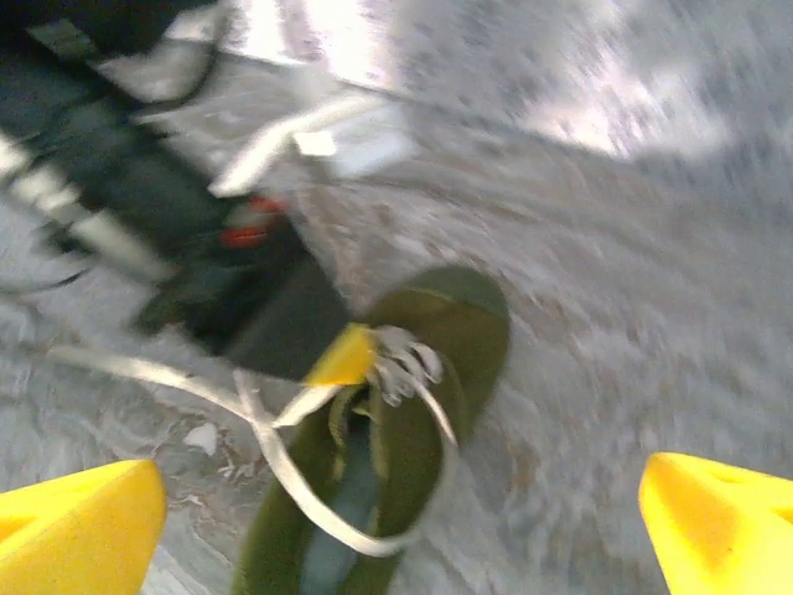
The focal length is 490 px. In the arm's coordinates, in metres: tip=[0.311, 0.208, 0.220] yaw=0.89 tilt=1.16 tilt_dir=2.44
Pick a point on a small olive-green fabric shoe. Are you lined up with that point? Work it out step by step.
Small olive-green fabric shoe: at (446, 329)
Where the gripper would land if lowered straight down: below the image
Error right in the image ≈ 0.037 m
Error up in the image ≈ 0.154 m
Image right, in the arm's axes = (cos(yaw), sin(yaw)) = (cos(0.89), sin(0.89)) = (0.629, 0.777)
Image up, in the arm's axes = (-sin(yaw), cos(yaw)) = (-0.777, 0.629)
Move = error right × image right + error up × image up = 0.037 × (0.629, 0.777) + 0.154 × (-0.777, 0.629) = (-0.096, 0.126) m
Target = tip + move = (0.311, 0.208) + (-0.096, 0.126) = (0.215, 0.334) m
Length of the move = √((-0.096)² + 0.126²) = 0.158 m
Lined up (within 0.02 m)? 0.158 ≥ 0.02, so no
